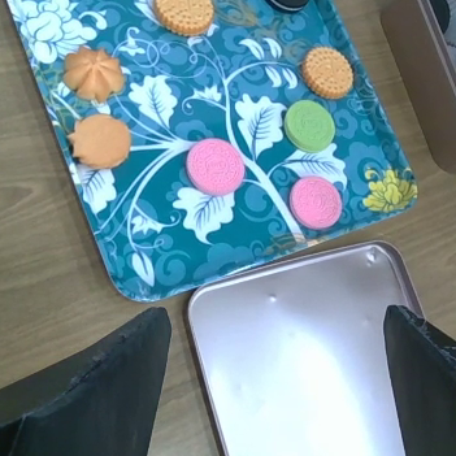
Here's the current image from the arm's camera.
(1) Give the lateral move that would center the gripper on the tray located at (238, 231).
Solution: 0.029 meters left
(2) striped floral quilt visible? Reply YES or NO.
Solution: NO
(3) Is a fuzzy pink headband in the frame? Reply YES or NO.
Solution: NO
